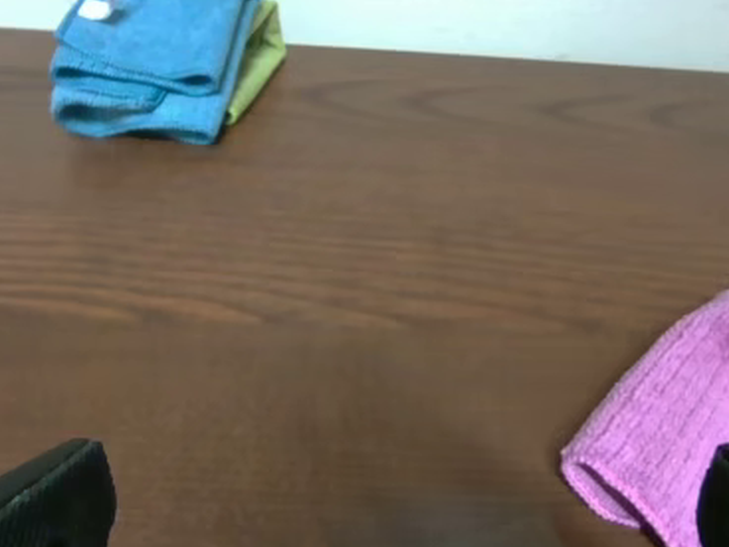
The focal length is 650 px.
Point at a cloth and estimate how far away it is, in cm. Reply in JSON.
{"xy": [147, 62], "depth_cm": 43.4}
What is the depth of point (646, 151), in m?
0.493
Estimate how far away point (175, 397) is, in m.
0.288
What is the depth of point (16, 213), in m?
0.382
